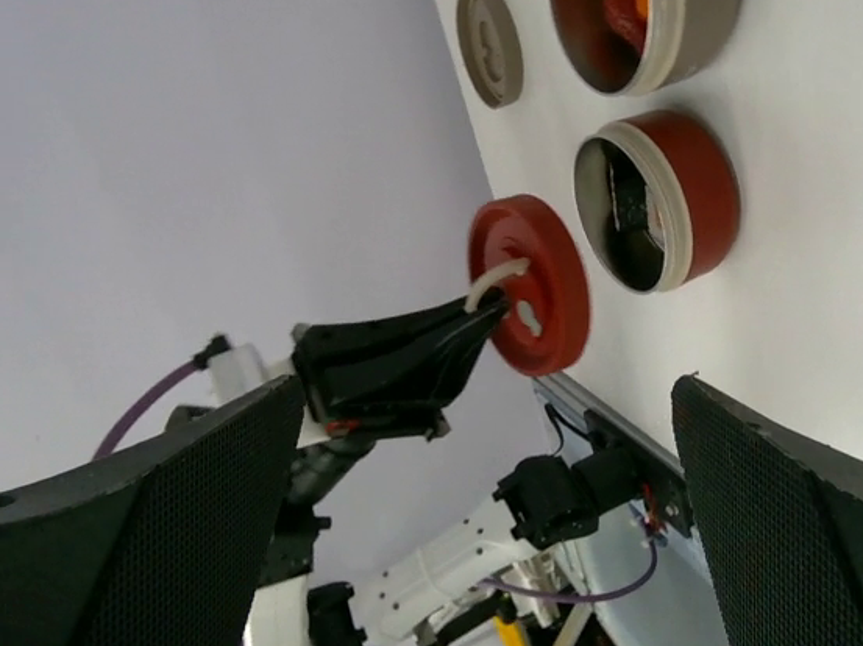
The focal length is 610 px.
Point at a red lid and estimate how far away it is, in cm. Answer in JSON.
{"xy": [518, 225], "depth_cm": 36.1}
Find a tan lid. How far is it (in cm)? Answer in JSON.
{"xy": [487, 33], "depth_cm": 59.8}
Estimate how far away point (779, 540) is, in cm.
9.3
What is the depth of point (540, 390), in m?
0.936
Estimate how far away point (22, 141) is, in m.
0.669
